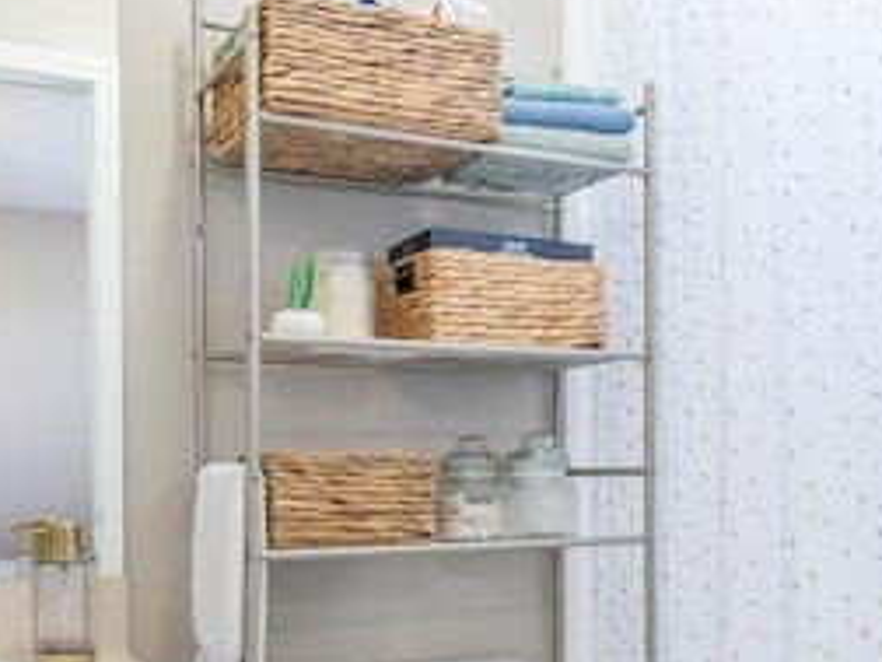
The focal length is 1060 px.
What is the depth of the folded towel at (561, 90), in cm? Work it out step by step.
Edges: (500, 88), (621, 97)
Physical size ≈ 18.1 cm
Size in pixels = √((621 − 500)² + (97 − 88)²) = 121 px
Distance = focal length × physical size / size in pixels = 1060 × 18.1 / 121 = 158.6 cm
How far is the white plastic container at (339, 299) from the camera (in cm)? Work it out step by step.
Edges: (343, 248), (343, 340)
Physical size ≈ 13.4 cm
Size in pixels = 340 − 248 = 92 px
Distance = focal length × physical size / size in pixels = 1060 × 13.4 / 92 = 154.4 cm
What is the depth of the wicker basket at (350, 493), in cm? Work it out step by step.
Edges: (263, 499), (437, 499)
Physical size ≈ 23.9 cm
Size in pixels = 437 − 263 = 174 px
Distance = focal length × physical size / size in pixels = 1060 × 23.9 / 174 = 145.6 cm
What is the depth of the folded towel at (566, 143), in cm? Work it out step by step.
Edges: (498, 138), (634, 149)
Physical size ≈ 20.2 cm
Size in pixels = √((634 − 498)² + (149 − 138)²) = 136 px
Distance = focal length × physical size / size in pixels = 1060 × 20.2 / 136 = 157.4 cm
